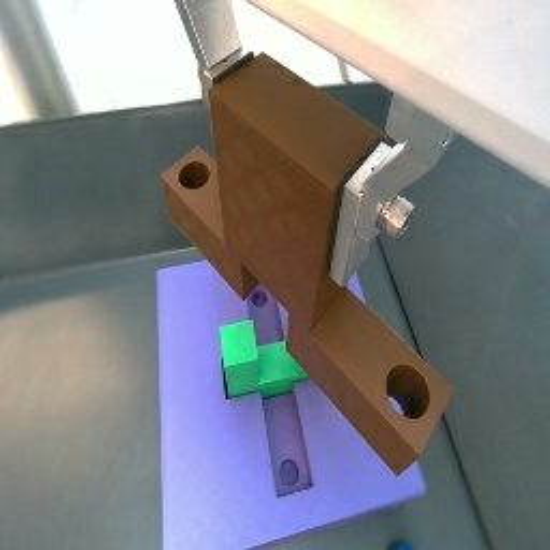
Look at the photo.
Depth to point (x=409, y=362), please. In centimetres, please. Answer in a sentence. Seen from the camera, point (x=409, y=362) lies at a depth of 15.5 cm.
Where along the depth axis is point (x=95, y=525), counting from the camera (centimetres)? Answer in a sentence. Point (x=95, y=525) is at a depth of 32.4 cm.
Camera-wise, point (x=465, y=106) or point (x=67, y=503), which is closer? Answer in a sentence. Looking at point (x=465, y=106) and point (x=67, y=503), the camera sits closer to point (x=465, y=106).
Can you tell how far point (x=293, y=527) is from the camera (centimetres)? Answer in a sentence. The distance from the camera to point (x=293, y=527) is 28.2 cm.
